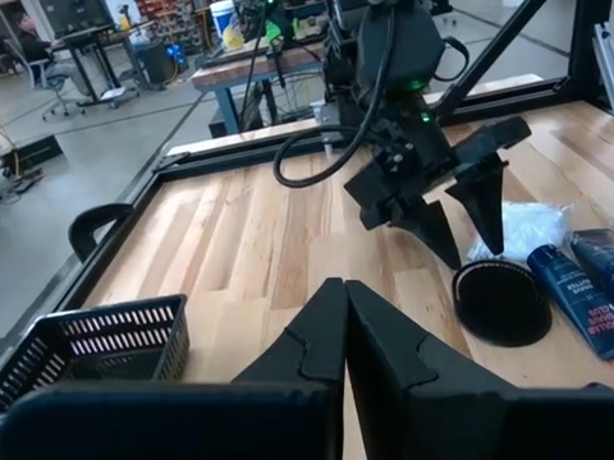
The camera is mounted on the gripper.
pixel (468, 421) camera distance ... 4.1 cm
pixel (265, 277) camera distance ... 46.1 cm
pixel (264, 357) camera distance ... 6.7 cm
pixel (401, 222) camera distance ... 41.4 cm
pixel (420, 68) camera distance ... 31.7 cm
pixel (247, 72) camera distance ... 167.5 cm
